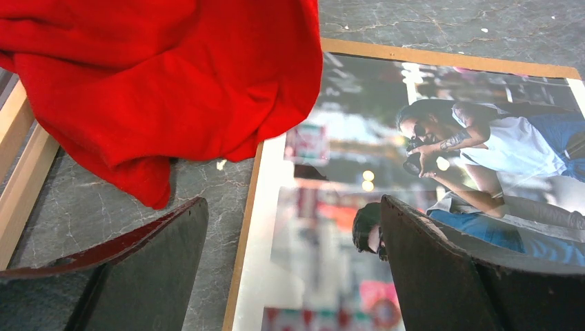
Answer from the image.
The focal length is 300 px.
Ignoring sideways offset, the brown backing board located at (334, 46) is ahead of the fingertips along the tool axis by twenty centimetres.
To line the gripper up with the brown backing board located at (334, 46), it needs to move four centimetres to the right.
